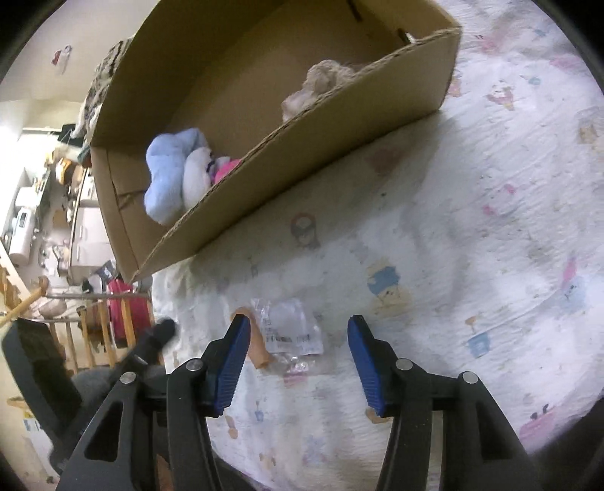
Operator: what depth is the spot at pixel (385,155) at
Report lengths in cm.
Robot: 11.3 cm
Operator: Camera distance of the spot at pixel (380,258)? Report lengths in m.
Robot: 0.116 m
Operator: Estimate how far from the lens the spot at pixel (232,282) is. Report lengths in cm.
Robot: 20.1 cm
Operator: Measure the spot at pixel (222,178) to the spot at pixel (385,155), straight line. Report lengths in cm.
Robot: 8.8 cm
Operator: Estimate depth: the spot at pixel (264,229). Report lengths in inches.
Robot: 6.9 in
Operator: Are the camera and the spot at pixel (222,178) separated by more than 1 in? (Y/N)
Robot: Y
